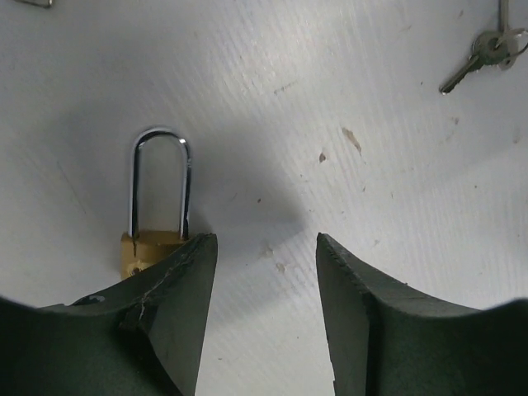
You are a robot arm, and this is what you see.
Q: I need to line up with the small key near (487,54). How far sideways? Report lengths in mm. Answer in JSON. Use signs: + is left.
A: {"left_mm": -101}
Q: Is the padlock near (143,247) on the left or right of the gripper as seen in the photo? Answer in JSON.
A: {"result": "left"}
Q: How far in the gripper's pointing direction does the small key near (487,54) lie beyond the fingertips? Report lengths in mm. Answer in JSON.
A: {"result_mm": 66}
